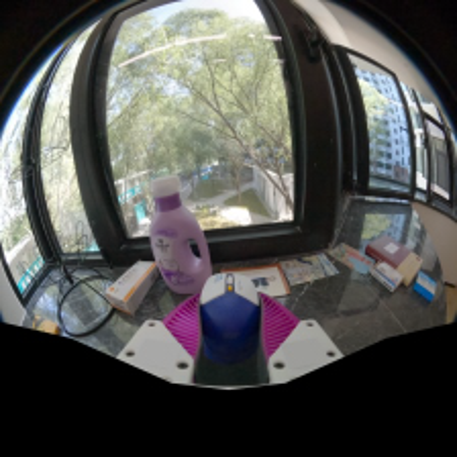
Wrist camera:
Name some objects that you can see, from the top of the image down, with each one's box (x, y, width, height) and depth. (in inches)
purple detergent bottle: [151, 175, 61, 119], 13.1 in
small white box: [106, 261, 53, 53], 14.0 in
framed paper card: [222, 263, 68, 33], 16.5 in

